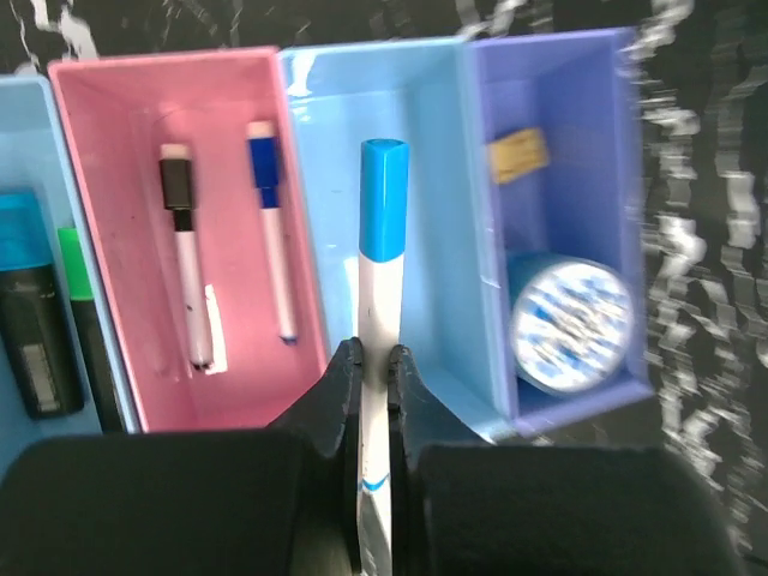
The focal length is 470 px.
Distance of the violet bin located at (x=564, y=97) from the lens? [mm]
238
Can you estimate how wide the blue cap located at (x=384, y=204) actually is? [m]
0.012
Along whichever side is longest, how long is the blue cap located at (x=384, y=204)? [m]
0.032
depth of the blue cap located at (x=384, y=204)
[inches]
4.8
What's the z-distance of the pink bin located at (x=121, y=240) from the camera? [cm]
18.3
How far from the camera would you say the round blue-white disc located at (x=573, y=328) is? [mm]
211
